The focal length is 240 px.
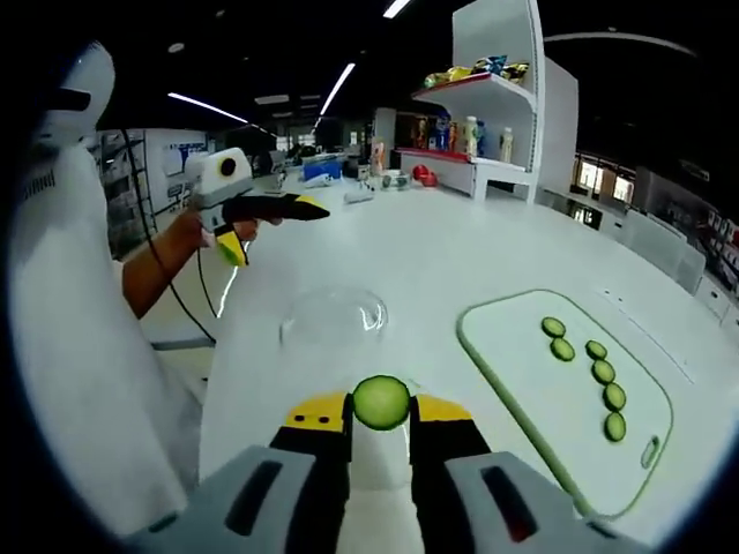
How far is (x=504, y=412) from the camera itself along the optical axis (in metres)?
0.16

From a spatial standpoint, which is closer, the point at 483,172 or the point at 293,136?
the point at 483,172

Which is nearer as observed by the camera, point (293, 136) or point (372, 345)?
point (372, 345)

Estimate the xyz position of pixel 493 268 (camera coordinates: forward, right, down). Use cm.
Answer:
(36.7, 17.6, -1.5)

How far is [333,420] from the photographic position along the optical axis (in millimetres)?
79

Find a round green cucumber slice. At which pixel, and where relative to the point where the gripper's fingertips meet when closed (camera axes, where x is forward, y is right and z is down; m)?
(381,402), offset (-0.019, -0.013, 0.006)

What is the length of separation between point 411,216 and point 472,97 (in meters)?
0.87

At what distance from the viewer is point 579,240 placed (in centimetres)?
55.5

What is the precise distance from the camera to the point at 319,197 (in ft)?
2.57

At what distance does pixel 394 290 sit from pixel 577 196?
299.9cm

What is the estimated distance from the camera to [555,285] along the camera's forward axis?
32.5cm

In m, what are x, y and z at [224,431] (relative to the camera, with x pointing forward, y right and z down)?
(0.129, -0.123, 0.118)

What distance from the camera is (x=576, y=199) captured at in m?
1.87

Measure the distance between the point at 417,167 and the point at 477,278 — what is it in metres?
0.75

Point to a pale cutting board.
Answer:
[543,387]

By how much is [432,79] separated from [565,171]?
2.36 metres

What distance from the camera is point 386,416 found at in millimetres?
104

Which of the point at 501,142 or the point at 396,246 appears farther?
the point at 501,142

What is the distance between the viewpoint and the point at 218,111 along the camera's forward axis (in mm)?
4051
